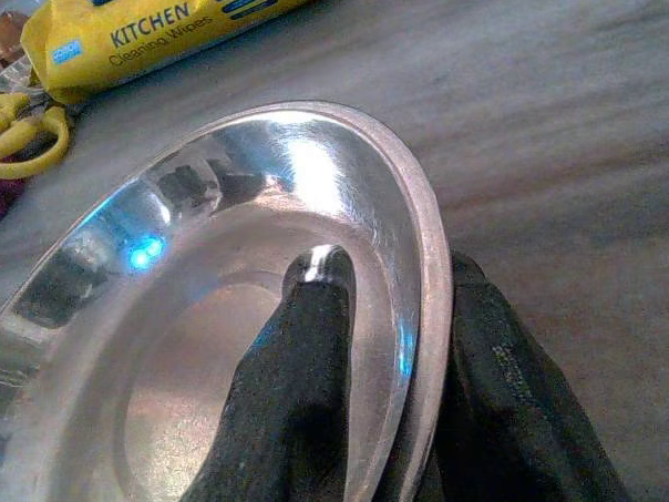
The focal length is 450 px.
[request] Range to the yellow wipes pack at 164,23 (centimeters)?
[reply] 28.5 centimeters
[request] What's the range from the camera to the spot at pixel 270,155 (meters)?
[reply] 0.158 meters
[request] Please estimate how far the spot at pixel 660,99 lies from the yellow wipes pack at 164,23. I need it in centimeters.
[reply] 27.8 centimeters
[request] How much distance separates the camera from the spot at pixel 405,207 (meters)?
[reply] 0.095 meters
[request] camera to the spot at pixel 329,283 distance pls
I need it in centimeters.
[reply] 8.3 centimeters
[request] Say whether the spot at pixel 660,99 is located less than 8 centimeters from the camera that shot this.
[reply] nope
